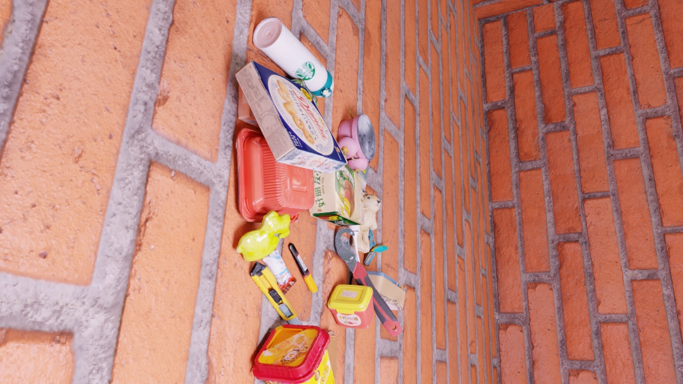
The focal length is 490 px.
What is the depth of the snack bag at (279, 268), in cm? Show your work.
Opposite edges: (268, 254), (290, 288)
Actual span across the line of sight ≈ 7.2 cm
Span in pixels = √((290 − 268)² + (288 − 254)²) = 40 px
Distance = focal length × actual span / span in pixels = 490 × 7.2 / 40 = 88.2 cm
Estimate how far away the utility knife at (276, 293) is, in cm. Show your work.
Opposite edges: (254, 262), (300, 324)
Actual span across the line of sight ≈ 13.7 cm
Span in pixels = √((300 − 254)² + (324 − 262)²) = 77 px
Distance = focal length × actual span / span in pixels = 490 × 13.7 / 77 = 87.2 cm
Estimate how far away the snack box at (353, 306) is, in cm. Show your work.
Opposite edges: (327, 306), (373, 306)
Actual span across the line of sight ≈ 10.2 cm
Span in pixels = 373 − 327 = 46 px
Distance = focal length × actual span / span in pixels = 490 × 10.2 / 46 = 108.7 cm
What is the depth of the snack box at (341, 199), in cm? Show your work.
Opposite edges: (344, 165), (344, 226)
Actual span across the line of sight ≈ 13.1 cm
Span in pixels = 226 − 165 = 61 px
Distance = focal length × actual span / span in pixels = 490 × 13.1 / 61 = 105.2 cm
